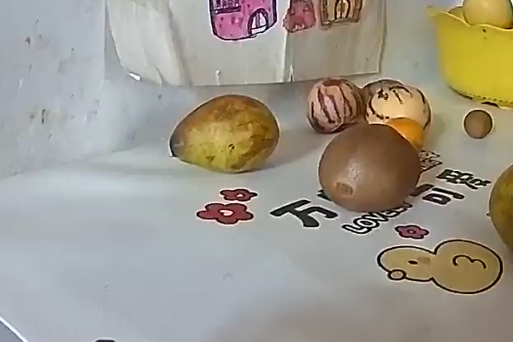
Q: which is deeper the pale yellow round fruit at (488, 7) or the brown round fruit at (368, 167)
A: The pale yellow round fruit.
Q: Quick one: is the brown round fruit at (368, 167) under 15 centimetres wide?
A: Yep.
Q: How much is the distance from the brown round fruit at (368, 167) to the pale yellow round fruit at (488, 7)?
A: Approx. 36 centimetres.
